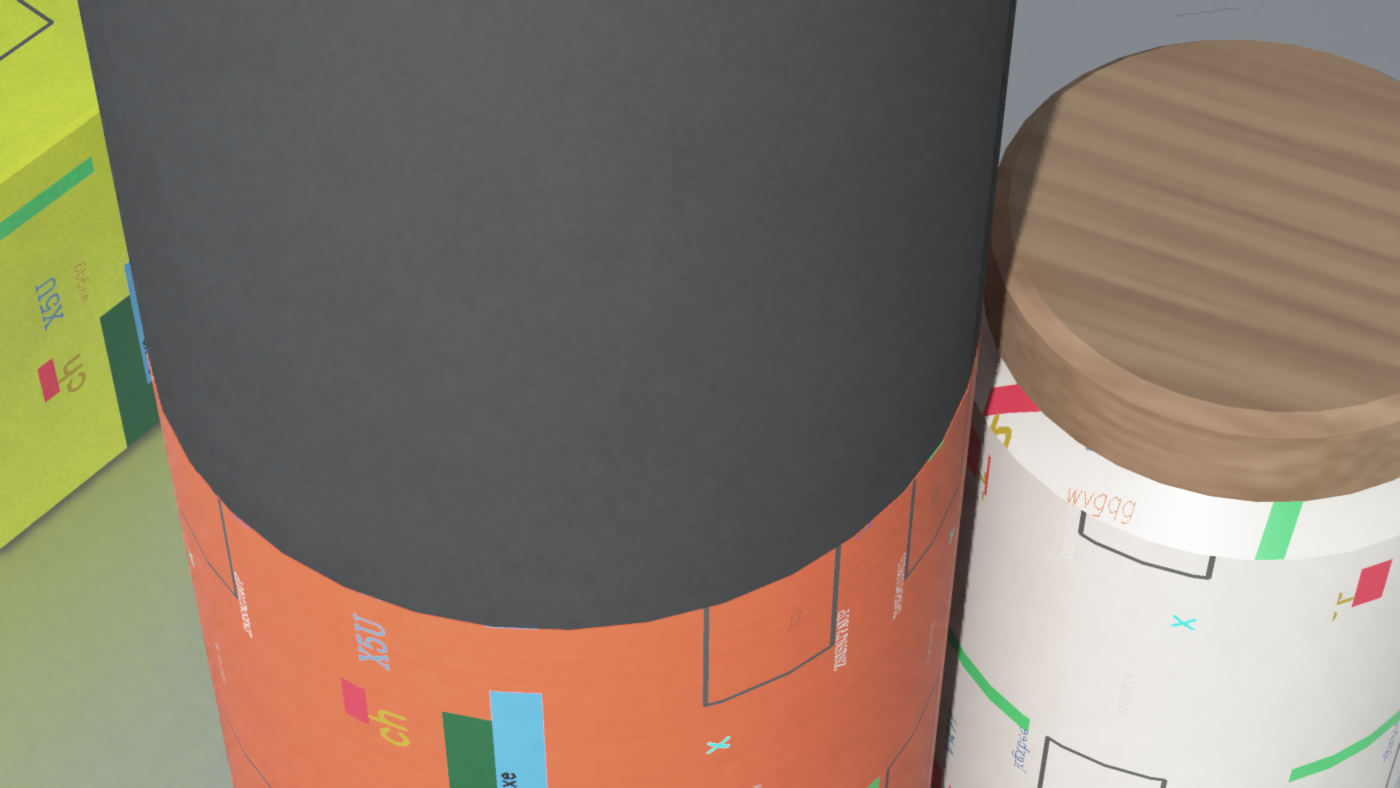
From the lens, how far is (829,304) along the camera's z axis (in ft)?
0.94

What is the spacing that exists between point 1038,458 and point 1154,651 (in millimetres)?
28

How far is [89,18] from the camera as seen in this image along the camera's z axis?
283mm

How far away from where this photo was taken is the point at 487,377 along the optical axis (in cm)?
28.2

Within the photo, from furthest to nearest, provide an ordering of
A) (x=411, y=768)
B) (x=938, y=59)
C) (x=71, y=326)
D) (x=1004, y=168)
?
(x=71, y=326)
(x=1004, y=168)
(x=411, y=768)
(x=938, y=59)

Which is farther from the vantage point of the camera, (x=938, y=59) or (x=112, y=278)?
(x=112, y=278)

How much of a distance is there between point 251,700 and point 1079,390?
96 mm

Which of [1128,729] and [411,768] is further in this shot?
[1128,729]

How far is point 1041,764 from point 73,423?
18.5 centimetres

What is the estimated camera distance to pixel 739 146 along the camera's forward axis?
26.4 cm

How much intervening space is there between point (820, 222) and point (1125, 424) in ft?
0.26

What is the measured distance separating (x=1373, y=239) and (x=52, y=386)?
226mm

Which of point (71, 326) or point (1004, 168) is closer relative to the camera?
point (1004, 168)

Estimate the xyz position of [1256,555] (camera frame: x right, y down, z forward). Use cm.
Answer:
(6.1, 1.8, 35.0)

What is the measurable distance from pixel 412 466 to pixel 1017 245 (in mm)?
88

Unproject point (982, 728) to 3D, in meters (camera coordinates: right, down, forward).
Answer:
(0.035, 0.042, 0.401)

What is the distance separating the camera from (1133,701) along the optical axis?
375 mm

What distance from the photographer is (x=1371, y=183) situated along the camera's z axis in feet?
1.18

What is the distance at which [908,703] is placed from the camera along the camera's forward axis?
360 mm

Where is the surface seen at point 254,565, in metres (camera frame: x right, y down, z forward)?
(-0.045, 0.017, 0.324)

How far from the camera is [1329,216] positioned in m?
0.36

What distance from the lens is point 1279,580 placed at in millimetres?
353

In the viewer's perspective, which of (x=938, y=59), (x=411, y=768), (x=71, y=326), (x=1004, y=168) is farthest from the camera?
(x=71, y=326)
